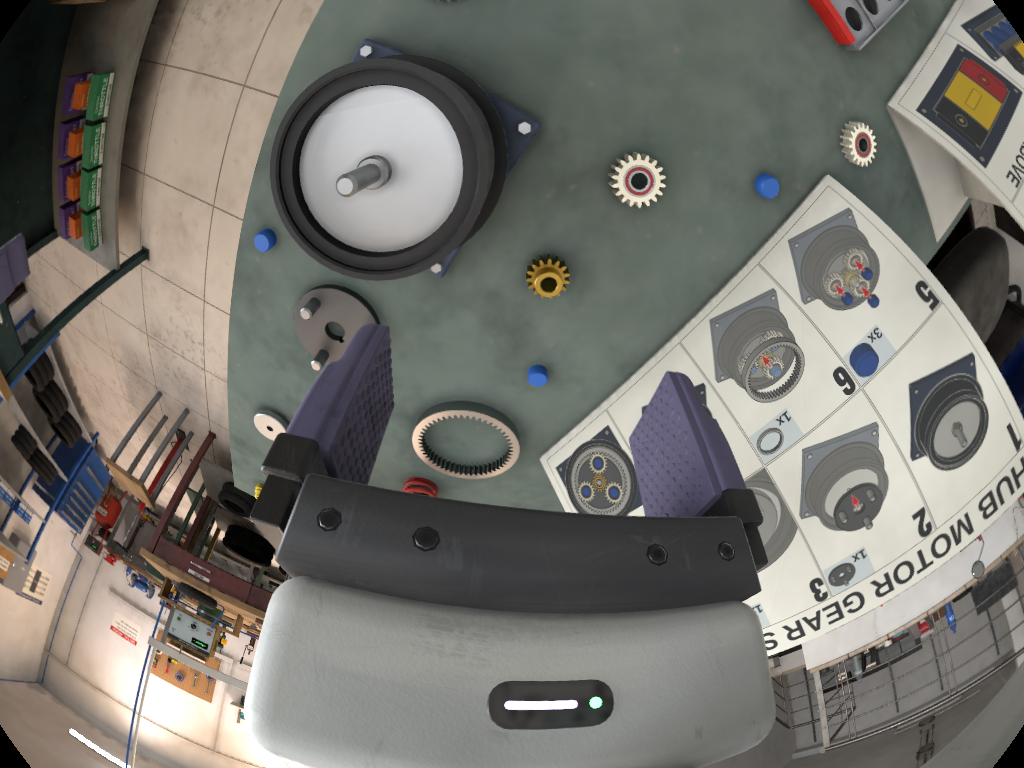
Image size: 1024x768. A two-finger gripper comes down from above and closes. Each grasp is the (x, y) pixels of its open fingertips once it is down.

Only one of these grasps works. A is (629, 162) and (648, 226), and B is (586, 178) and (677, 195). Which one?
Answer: B

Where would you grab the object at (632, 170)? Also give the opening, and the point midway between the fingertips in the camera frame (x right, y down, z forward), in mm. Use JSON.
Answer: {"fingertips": [[613, 212], [656, 145]], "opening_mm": 61, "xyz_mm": [87, -145, 225]}

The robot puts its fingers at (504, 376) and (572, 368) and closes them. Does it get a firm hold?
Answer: Yes

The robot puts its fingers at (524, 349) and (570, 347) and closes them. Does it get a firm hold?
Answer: No

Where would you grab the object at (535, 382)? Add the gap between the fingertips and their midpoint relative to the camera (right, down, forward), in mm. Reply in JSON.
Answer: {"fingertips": [[516, 373], [560, 371]], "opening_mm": 41, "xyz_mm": [25, -11, 345]}

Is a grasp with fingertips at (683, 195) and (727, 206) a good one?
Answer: No

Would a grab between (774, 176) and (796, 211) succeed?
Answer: No

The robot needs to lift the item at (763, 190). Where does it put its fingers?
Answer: [[757, 206], [771, 162]]

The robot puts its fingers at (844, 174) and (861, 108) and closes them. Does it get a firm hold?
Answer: Yes

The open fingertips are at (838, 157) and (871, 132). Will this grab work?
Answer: Yes

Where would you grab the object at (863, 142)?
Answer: [[852, 174], [856, 110]]

